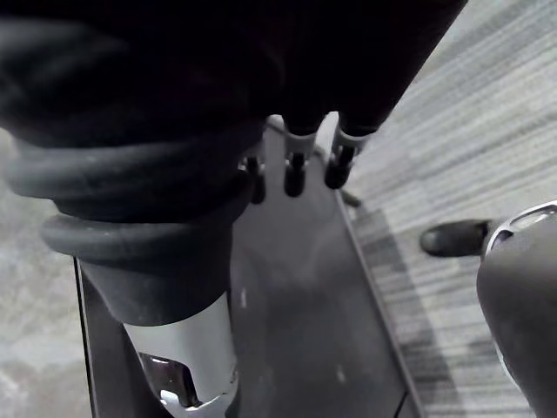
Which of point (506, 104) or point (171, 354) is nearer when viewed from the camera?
point (171, 354)

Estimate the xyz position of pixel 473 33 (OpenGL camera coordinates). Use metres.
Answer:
(0.398, 0.368, -0.514)

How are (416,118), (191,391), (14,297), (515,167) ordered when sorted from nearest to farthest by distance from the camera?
(191,391) → (14,297) → (515,167) → (416,118)

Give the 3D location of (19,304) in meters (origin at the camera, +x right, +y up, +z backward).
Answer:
(-0.110, -0.037, -0.112)

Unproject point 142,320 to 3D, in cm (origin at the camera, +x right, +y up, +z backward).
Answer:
(-3.8, -3.0, -7.6)

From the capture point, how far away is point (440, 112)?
54.4cm

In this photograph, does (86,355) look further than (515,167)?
No

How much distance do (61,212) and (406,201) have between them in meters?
0.620

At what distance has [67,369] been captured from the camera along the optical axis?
116 millimetres

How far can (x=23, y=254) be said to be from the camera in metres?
0.120

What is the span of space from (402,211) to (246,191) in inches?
23.16

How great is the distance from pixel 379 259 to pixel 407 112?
1.098 feet

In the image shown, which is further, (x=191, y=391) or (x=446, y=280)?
(x=446, y=280)

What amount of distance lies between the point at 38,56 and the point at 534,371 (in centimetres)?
18.6

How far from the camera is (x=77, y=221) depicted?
6.0 centimetres

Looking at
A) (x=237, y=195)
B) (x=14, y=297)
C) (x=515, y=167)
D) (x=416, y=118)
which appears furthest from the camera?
(x=416, y=118)

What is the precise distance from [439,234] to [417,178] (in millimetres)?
127

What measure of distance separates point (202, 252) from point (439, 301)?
1.975ft

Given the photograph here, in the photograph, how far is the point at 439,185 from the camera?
1.763 feet

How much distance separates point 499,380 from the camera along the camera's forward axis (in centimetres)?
46.7

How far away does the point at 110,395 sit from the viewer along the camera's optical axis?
0.123 metres

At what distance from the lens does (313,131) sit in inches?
4.08

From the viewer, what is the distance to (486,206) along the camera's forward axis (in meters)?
0.486
